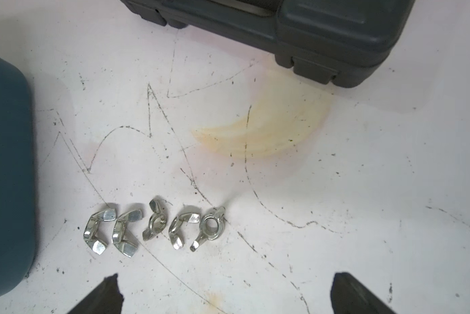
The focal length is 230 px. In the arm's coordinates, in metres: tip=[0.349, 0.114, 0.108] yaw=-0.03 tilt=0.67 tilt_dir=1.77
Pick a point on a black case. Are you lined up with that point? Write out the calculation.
Black case: at (324, 13)
Going straight down, the gripper lands at: (247, 246)
Offset right in the image ≈ 0.053 m
Offset up in the image ≈ 0.134 m
Image right, in the arm's axes = (cos(yaw), sin(yaw)) = (cos(-0.03), sin(-0.03)) = (1.000, -0.030)
Image up, in the arm's axes = (-sin(yaw), cos(yaw)) = (0.030, 1.000)
Move = offset right × image right + offset up × image up = 0.053 × (1.000, -0.030) + 0.134 × (0.030, 1.000) = (0.057, 0.132) m
Goal = tip + move = (0.349, 0.114) + (0.057, 0.132) = (0.406, 0.246) m
Length of the move = √(0.057² + 0.132²) = 0.144 m
Lined up (within 0.02 m)? 0.144 ≥ 0.02, so no
